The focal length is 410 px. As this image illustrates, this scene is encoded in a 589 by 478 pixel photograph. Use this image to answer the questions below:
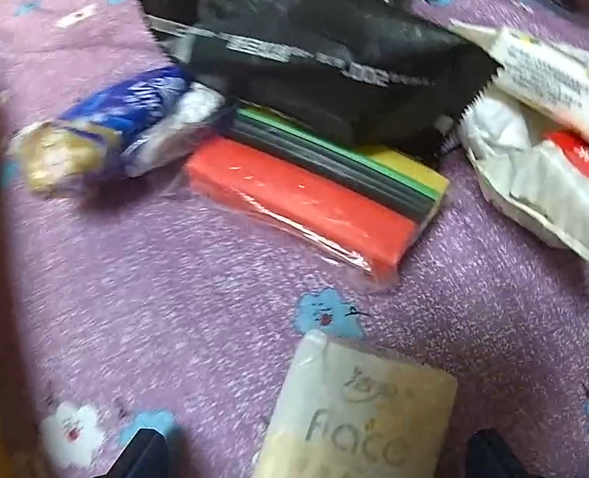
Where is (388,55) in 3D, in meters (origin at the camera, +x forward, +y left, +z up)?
(0.105, -0.025, 0.052)

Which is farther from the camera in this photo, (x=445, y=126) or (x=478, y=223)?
(x=478, y=223)

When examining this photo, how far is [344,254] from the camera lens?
0.435 ft

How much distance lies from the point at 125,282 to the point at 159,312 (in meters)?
0.018

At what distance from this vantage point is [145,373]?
0.123m

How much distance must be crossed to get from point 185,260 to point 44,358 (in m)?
0.064

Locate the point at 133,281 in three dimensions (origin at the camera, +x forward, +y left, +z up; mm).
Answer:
(139, 58, -13)

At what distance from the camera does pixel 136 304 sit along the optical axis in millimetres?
135

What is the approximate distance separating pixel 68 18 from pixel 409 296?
0.939 ft

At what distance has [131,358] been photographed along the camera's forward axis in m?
0.126

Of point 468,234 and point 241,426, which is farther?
point 468,234

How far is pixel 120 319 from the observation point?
0.132 metres

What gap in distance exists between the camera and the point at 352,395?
10.0 centimetres

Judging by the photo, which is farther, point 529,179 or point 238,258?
point 238,258

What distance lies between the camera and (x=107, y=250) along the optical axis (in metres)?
0.145

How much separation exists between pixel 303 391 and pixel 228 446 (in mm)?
34

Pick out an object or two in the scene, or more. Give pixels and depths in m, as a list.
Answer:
- cream tissue pack (354, 458): 0.092 m

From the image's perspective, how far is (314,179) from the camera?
137 millimetres
